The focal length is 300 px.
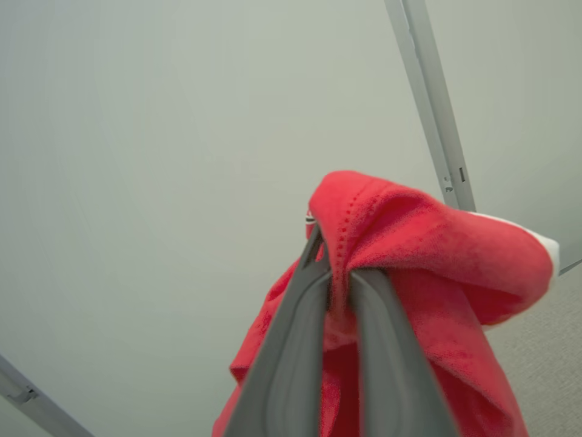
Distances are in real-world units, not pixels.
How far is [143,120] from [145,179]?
10.0 cm

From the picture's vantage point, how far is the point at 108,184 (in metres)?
0.54

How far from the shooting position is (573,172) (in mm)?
614

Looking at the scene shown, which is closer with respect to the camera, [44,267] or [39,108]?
[39,108]

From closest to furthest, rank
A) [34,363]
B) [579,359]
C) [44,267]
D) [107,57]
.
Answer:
[579,359] < [107,57] < [44,267] < [34,363]

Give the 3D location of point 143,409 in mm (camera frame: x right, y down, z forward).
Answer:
(-325, 424, 695)

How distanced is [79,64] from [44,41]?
0.06 meters

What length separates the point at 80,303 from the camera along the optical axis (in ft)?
1.99

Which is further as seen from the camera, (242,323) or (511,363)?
(242,323)

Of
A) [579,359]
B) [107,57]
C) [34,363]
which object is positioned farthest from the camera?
[34,363]

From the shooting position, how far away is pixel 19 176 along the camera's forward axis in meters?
0.53

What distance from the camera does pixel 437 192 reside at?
1.960ft

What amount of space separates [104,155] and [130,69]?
0.488 ft

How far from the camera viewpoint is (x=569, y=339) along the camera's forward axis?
14.14 inches

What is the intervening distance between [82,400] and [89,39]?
70.8cm

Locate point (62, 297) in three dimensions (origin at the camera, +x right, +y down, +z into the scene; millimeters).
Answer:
(-427, 149, 598)

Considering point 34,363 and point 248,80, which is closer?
point 248,80

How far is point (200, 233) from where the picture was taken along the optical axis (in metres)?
0.58

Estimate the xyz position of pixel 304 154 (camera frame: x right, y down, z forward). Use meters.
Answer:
(0.025, -0.120, 0.554)

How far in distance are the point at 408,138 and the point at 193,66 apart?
0.41 m

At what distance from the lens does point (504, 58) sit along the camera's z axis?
52.9cm

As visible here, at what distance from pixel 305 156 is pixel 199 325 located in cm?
41.1

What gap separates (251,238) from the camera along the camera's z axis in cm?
59.6
